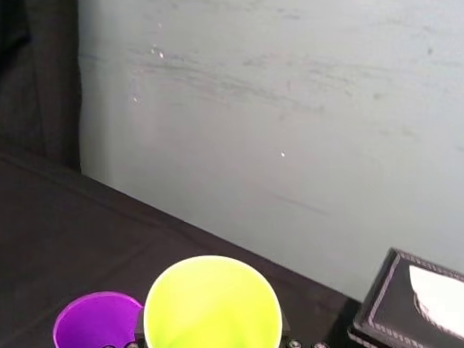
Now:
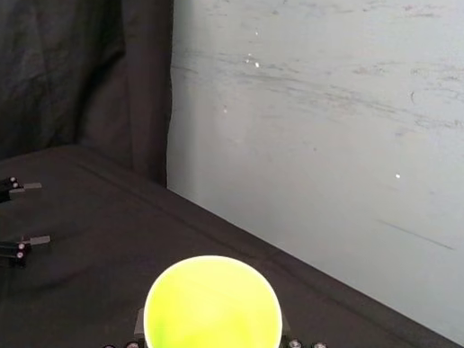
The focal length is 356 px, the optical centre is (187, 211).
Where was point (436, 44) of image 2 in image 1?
[303, 42]
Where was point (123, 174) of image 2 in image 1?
[33, 159]
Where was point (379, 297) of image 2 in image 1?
[276, 262]
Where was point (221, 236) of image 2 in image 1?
[129, 212]
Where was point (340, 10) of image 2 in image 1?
[228, 8]
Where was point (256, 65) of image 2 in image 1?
[161, 55]
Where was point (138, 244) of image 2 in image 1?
[49, 222]
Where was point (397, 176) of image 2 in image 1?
[282, 154]
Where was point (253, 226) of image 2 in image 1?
[167, 208]
